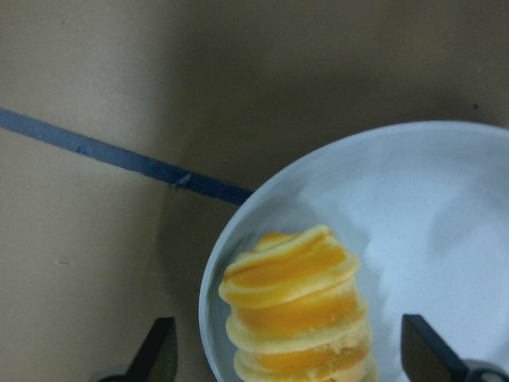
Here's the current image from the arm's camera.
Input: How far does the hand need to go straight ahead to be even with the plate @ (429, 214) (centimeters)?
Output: 2.1
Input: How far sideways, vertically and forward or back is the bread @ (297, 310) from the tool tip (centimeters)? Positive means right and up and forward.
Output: [0.5, 0.8, -0.4]
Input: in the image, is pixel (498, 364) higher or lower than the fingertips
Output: lower
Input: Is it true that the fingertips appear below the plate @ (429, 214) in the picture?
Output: yes
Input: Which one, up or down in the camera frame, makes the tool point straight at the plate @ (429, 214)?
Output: up
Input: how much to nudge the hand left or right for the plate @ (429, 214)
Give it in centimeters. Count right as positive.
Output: 7.1
